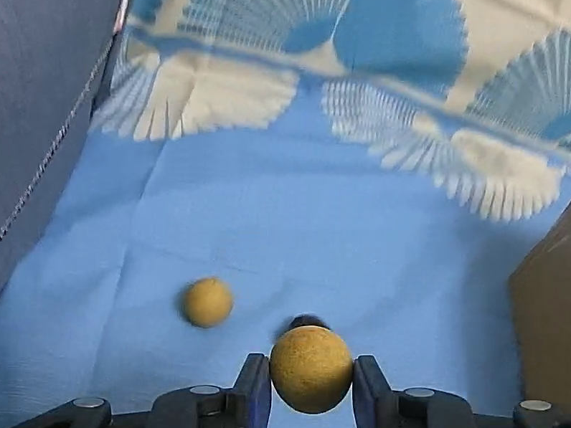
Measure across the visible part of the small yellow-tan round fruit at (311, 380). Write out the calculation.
Physical size ≈ 2.5 cm
Opposite edges: (311, 325), (311, 414)
Size in the image = 414 − 325 = 89 px
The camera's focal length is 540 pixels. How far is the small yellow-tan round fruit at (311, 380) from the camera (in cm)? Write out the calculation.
Distance = focal length × physical size / size in the image = 540 × 2.5 / 89 = 15.2 cm
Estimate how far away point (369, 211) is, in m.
0.410
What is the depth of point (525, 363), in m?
0.355
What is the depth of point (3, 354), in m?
0.250
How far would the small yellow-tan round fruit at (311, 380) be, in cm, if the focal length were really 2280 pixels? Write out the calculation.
Distance = focal length × physical size / size in the image = 2280 × 2.5 / 89 = 64.0 cm
